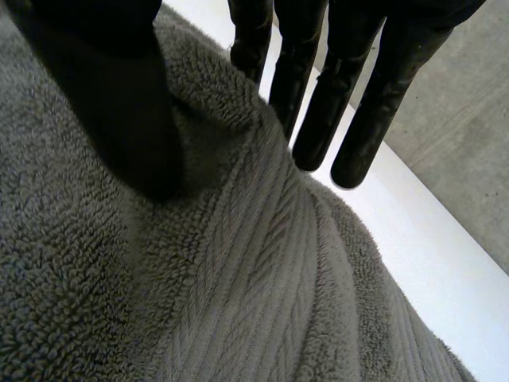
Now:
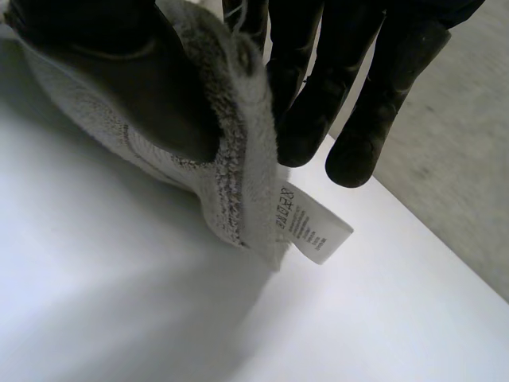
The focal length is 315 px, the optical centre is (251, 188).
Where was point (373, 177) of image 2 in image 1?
[473, 240]
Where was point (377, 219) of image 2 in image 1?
[491, 317]
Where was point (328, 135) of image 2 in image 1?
[411, 172]
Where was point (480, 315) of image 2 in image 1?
out of view
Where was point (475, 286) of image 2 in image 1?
out of view
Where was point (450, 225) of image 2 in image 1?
out of view
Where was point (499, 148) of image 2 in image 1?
out of view
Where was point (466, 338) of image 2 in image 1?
out of view
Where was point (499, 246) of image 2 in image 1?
out of view
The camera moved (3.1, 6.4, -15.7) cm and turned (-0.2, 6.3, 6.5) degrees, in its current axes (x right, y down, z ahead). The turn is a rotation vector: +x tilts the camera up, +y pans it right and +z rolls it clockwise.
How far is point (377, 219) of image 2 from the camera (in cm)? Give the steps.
Same point in image 1: (491, 317)
Lens distortion: small
Corrected for the turn = (491, 317) rotated by (0.2, -6.3, -6.5) degrees = (452, 282)
Shift in x = 452 − 377 = 75 px
Pixels from centre = 452 − 251 = 201 px
Depth = (focal length × move right − pixels from centre × move ahead) / shift = (315 × 3.1 − 201 × (-15.7)) / 75 = (976.5 − (-3155.7)) / 75 = 4132.2 / 75 = 55.1 cm
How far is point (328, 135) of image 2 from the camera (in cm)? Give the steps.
Same point in image 1: (411, 172)
Lens distortion: small
Corrected for the turn = (411, 172) rotated by (0.2, -6.3, -6.5) degrees = (367, 156)
Shift in x = 367 − 328 = 39 px
Pixels from centre = 367 − 251 = 116 px
Depth = (focal length × move right − pixels from centre × move ahead) / shift = (315 × 3.1 − 116 × (-15.7)) / 39 = (976.5 − (-1821.2)) / 39 = 2797.7 / 39 = 71.7 cm
